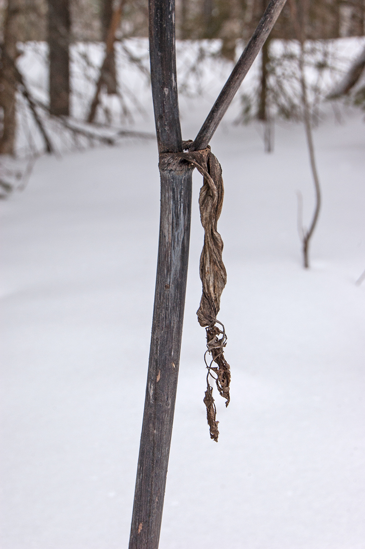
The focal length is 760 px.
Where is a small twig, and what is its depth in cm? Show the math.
Position in the image: (300, 215)
Edges: (299, 190), (302, 240)
Size in pixels = √((302 − 299)² + (240 − 190)²) = 50 px
Physical size ≈ 9.5 cm
Distance = focal length × physical size / size in pixels = 760 × 9.5 / 50 = 144.4 cm
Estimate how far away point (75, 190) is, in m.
1.96
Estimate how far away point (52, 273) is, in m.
1.42
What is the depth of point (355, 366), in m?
1.07
